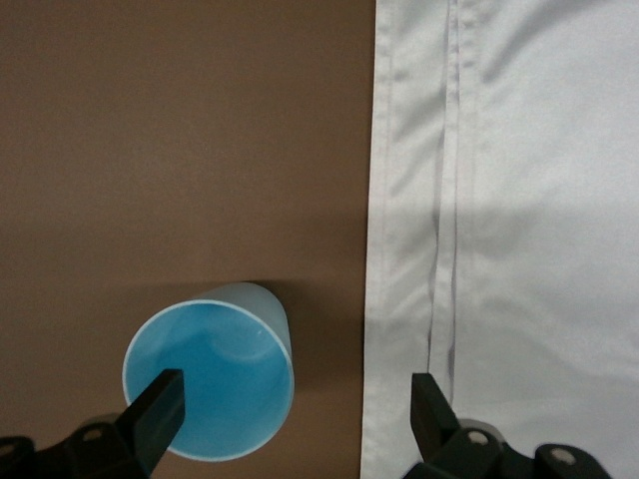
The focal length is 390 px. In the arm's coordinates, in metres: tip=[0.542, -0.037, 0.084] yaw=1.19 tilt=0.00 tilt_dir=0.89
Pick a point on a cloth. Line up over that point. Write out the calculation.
Cloth: at (502, 268)
Going straight down, the gripper lands at: (306, 326)
Offset right in the image ≈ 0.127 m
Offset up in the image ≈ 0.035 m
Image right, in the arm's axes = (cos(yaw), sin(yaw)) = (cos(1.19), sin(1.19)) = (0.372, 0.928)
Image up, in the arm's axes = (-sin(yaw), cos(yaw)) = (-0.928, 0.372)
Move = offset right × image right + offset up × image up = 0.127 × (0.372, 0.928) + 0.035 × (-0.928, 0.372) = (0.015, 0.131) m
New position = tip + move = (0.542, -0.037) + (0.015, 0.131) = (0.557, 0.094) m
Distance to move = √(0.015² + 0.131²) = 0.132 m
Lined up before moving (within 0.02 m)? 0.132 ≥ 0.02, so no
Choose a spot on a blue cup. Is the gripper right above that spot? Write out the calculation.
Blue cup: at (225, 336)
Going straight down, the gripper lands at: (306, 326)
Offset right in the image ≈ -0.053 m
Offset up in the image ≈ -0.006 m
Image right, in the arm's axes = (cos(yaw), sin(yaw)) = (cos(1.19), sin(1.19)) = (0.372, 0.928)
Image up, in the arm's axes = (-sin(yaw), cos(yaw)) = (-0.928, 0.372)
Move = offset right × image right + offset up × image up = -0.053 × (0.372, 0.928) + (-0.006) × (-0.928, 0.372) = (-0.014, -0.051) m
New position = tip + move = (0.542, -0.037) + (-0.014, -0.051) = (0.528, -0.088) m
Distance to move = √((-0.014)² + (-0.051)²) = 0.053 m
Lined up (within 0.02 m)? 0.053 ≥ 0.02, so no
